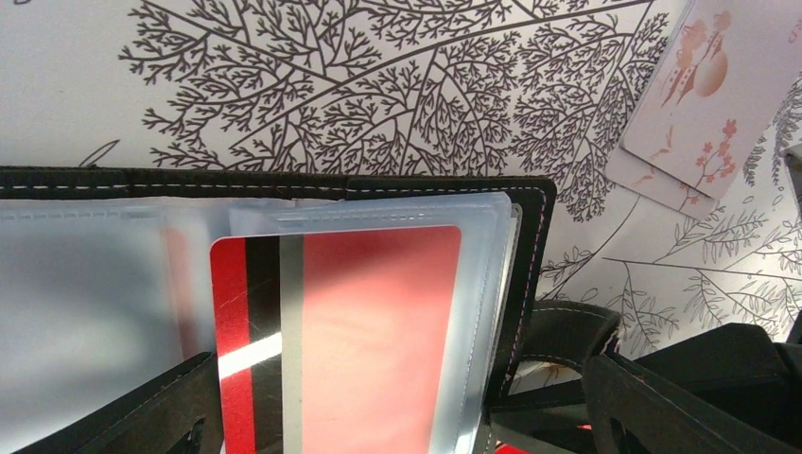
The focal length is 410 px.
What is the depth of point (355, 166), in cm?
9.5
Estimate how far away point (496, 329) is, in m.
0.115
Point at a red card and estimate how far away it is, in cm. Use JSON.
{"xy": [343, 293], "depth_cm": 9.2}
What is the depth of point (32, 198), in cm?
7.3
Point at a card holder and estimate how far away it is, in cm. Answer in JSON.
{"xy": [129, 191], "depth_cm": 7.8}
